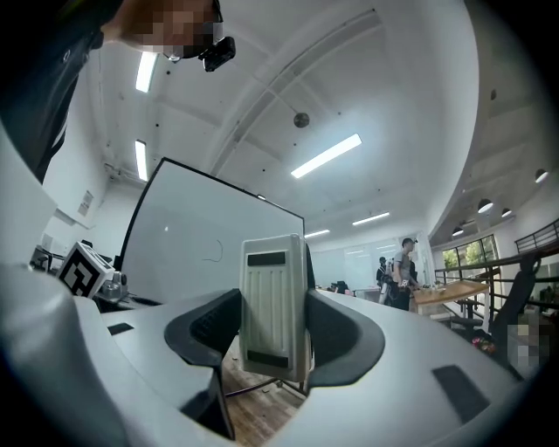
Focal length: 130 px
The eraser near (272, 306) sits 0.08 m from the camera.
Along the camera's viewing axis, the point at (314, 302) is 0.08 m out.
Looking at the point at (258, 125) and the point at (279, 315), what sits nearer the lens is the point at (279, 315).
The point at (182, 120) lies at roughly 1.58 m from the camera.
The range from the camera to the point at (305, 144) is 2.30 m.
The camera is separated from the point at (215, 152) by 2.34 m.
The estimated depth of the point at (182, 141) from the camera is 2.00 m.
